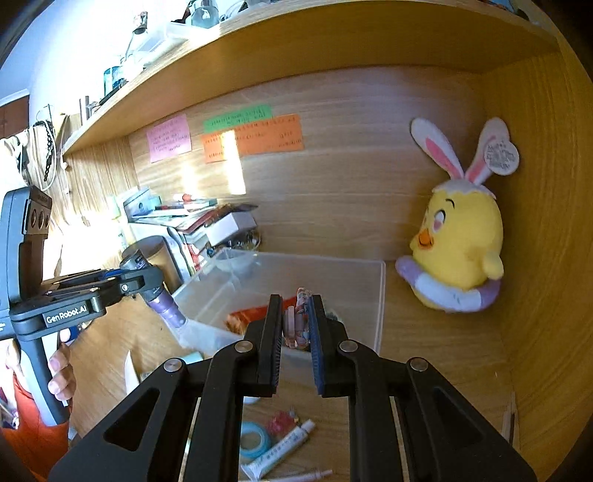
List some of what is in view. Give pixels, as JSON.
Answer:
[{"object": "red packet", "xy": [256, 315]}]

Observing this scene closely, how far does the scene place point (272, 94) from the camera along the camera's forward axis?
1.077 feet

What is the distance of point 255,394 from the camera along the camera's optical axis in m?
0.062

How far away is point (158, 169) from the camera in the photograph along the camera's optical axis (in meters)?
0.476

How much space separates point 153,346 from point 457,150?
1.889ft

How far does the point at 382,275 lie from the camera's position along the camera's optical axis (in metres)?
0.265

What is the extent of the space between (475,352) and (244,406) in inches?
11.46

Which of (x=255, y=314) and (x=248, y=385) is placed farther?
(x=255, y=314)

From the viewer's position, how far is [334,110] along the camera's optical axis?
0.317 meters

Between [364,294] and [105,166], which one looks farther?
[105,166]

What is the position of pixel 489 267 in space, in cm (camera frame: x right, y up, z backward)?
(19.6, -2.1, -16.5)

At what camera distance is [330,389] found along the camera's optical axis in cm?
6.1

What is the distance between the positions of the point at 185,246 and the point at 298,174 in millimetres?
249

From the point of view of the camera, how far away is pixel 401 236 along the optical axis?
1.262ft

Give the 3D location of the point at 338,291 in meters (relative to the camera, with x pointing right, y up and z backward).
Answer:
(0.068, -0.068, -0.333)

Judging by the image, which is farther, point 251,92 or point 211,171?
point 211,171

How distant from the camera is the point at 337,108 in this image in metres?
0.314

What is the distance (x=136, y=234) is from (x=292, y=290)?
32.9cm
